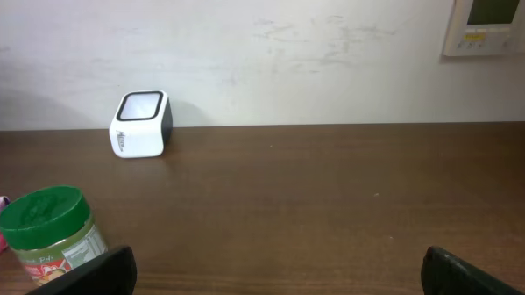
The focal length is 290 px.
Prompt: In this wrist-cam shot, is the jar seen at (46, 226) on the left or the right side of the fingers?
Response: Looks like left.

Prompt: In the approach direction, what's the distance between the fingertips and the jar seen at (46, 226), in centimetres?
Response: That'd be 12.1 centimeters.

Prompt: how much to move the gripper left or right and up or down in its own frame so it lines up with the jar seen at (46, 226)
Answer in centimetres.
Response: You'd move 19.6 centimeters left and 8.3 centimeters down.

